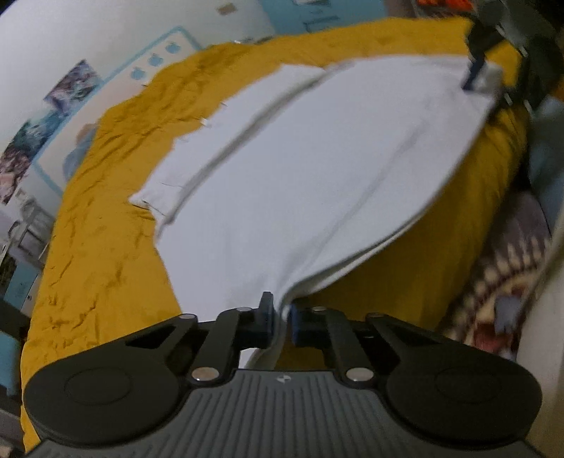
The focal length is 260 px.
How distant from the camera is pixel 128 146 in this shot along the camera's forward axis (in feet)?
3.376

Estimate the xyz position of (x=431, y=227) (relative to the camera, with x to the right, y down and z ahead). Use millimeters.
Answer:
(118, -6, 184)

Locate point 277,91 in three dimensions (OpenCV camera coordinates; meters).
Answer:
(-0.011, -0.304, 0.497)

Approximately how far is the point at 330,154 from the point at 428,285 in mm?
148

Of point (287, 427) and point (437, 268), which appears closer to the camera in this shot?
point (287, 427)

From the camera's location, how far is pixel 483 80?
20.8cm

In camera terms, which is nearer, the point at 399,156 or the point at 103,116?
the point at 399,156

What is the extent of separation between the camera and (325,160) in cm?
23.8

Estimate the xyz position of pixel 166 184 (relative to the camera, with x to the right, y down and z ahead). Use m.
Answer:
(-0.216, -0.094, 0.450)

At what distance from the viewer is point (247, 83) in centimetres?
66.9

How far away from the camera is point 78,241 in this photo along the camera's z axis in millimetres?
626

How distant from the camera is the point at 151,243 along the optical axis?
373mm

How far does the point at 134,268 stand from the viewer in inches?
13.48

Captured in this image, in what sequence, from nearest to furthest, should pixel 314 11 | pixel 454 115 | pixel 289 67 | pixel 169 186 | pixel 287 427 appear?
pixel 287 427, pixel 454 115, pixel 169 186, pixel 289 67, pixel 314 11

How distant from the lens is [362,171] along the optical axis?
202mm

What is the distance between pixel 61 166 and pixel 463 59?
89.07 inches

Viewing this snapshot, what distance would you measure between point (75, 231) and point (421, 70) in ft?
3.491

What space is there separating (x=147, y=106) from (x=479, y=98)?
5.117ft

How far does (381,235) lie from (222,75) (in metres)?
1.114

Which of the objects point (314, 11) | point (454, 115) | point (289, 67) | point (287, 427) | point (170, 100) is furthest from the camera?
point (314, 11)

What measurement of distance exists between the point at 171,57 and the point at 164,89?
0.600m

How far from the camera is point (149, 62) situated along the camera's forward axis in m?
1.466

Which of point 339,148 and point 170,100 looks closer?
point 339,148
